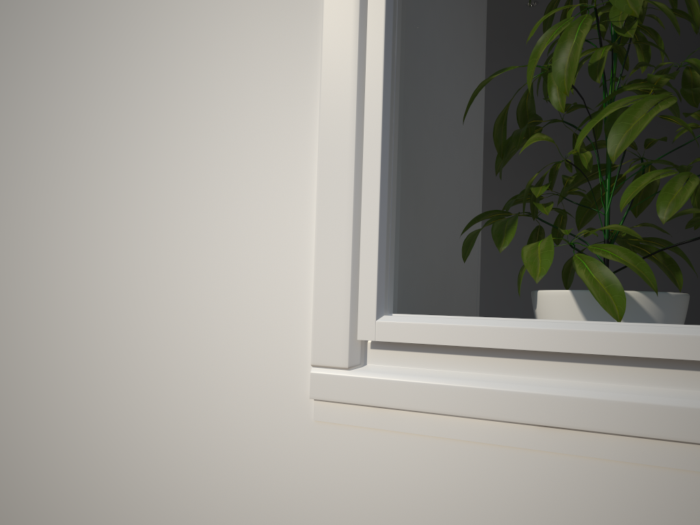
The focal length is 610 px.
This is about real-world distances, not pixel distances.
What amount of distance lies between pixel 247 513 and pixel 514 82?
4.33 metres

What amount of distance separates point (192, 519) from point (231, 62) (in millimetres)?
493

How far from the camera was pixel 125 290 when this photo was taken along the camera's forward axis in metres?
0.71

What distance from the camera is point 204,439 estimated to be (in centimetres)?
65

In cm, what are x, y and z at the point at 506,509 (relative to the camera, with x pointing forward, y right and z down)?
(50, 13, 18)

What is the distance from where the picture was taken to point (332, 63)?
59 centimetres

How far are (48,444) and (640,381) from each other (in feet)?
2.23

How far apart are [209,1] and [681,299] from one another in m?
0.58

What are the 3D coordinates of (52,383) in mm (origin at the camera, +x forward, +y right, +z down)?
(760, -373, 122)

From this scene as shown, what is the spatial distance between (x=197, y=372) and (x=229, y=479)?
117 mm

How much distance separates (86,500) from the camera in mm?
724

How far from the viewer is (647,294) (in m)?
0.57

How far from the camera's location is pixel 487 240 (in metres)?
5.60

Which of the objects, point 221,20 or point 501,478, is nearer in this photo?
point 501,478

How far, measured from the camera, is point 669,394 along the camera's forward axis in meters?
0.45

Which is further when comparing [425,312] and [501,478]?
[425,312]

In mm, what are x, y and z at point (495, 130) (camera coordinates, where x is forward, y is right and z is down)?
(691, 166, -178)

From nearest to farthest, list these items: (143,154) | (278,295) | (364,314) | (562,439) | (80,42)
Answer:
1. (562,439)
2. (364,314)
3. (278,295)
4. (143,154)
5. (80,42)

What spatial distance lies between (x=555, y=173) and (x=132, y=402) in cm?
55

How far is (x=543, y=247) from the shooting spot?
0.55m

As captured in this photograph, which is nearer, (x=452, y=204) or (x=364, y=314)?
(x=364, y=314)

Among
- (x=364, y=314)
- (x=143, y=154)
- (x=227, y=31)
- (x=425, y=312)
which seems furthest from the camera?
(x=425, y=312)

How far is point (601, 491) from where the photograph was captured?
47cm
